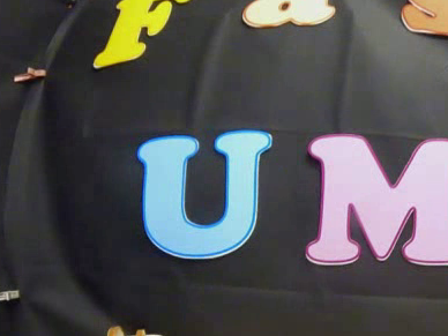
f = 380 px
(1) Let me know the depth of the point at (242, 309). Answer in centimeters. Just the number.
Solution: 76.1
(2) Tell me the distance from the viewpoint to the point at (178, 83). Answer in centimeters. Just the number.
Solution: 92.7
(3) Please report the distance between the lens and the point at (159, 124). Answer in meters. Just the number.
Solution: 0.918
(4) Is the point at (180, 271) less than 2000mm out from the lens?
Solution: yes
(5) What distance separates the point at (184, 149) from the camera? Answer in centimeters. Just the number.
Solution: 87.7
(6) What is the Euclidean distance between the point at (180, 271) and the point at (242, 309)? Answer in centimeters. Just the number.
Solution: 17.2
